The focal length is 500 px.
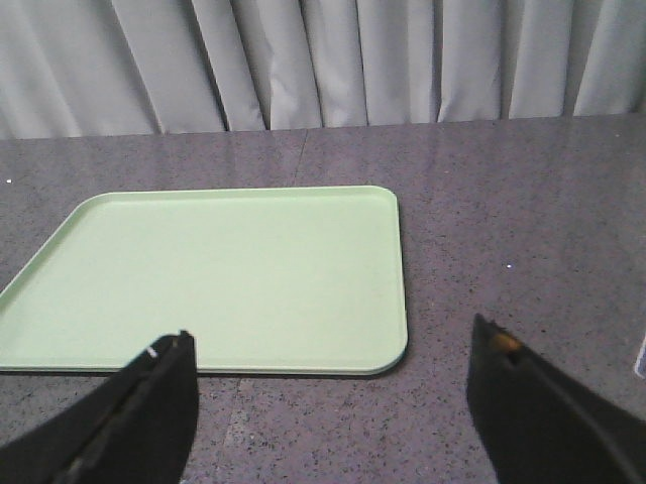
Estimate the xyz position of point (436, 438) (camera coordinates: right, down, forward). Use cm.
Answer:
(7.8, 13.8, 33.3)

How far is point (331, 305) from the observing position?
437mm

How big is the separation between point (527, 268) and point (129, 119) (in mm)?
627

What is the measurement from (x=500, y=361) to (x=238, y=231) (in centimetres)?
45.5

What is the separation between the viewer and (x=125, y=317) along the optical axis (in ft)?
1.464

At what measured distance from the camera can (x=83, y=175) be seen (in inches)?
27.37

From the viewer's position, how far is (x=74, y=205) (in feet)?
2.069

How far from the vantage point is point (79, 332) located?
0.437m

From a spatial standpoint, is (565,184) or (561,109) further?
(561,109)

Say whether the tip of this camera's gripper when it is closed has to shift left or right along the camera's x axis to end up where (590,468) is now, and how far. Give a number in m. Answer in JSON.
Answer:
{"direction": "right", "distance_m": 0.033}

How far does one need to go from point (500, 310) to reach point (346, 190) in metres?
0.229

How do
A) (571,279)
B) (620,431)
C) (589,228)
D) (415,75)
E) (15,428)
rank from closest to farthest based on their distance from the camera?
(620,431) < (15,428) < (571,279) < (589,228) < (415,75)

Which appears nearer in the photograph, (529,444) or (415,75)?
(529,444)

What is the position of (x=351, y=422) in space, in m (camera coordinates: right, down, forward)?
(0.022, 0.134, 0.346)

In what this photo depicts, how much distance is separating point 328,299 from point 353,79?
39.8 cm

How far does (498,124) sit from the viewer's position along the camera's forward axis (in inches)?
28.21

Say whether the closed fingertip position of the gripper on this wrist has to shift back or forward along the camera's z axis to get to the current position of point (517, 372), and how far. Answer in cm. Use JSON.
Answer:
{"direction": "back", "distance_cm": 2.7}

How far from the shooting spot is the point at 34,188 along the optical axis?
67.9 centimetres

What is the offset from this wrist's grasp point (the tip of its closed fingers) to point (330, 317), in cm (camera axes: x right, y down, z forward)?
(0.6, 4.2, 30.8)

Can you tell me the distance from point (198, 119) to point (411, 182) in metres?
0.364

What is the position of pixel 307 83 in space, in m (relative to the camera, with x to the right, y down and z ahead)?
(-0.018, -0.216, 0.732)

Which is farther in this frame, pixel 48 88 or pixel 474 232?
pixel 48 88

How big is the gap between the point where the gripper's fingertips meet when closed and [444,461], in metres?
0.245

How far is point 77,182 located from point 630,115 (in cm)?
77.0

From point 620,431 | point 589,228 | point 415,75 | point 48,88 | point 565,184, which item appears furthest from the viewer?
point 48,88

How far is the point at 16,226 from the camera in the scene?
0.601m

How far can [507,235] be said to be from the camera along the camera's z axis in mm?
503
